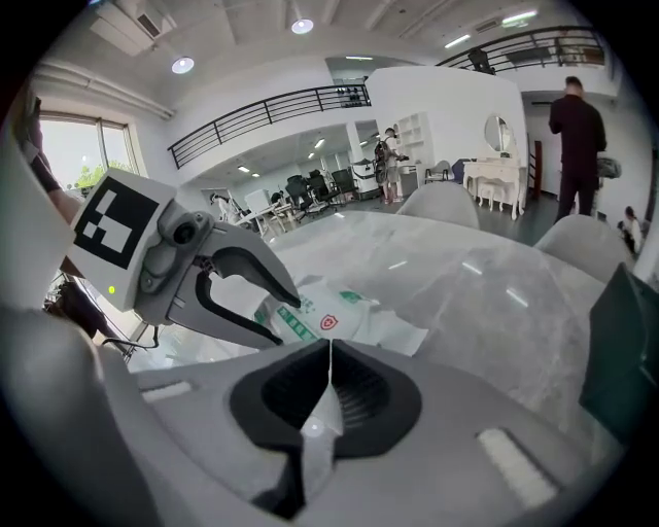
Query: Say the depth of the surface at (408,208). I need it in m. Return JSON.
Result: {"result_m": 0.60}
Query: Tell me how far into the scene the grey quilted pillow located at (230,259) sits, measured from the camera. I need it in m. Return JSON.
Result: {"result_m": null}
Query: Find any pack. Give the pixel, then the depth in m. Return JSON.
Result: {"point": [340, 308], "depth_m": 0.16}
